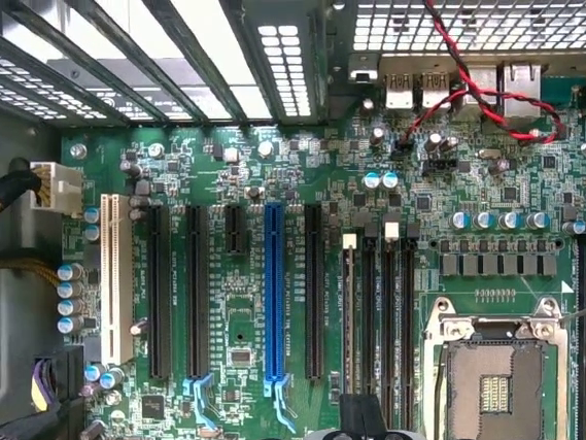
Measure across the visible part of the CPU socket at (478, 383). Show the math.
Physical span ≈ 7.7 cm
Endpoints: (423, 383), (566, 383)
Span in pixels = 566 - 423 = 143 px
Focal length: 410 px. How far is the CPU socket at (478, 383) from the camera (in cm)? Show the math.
Distance = focal length * physical span / span in pixels = 410 * 7.7 / 143 = 22.1 cm
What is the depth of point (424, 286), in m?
0.216
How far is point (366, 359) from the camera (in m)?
0.214
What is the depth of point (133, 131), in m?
0.217
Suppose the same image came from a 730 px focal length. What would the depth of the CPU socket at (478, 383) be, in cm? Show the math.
Distance = focal length * physical span / span in pixels = 730 * 7.7 / 143 = 39.3 cm
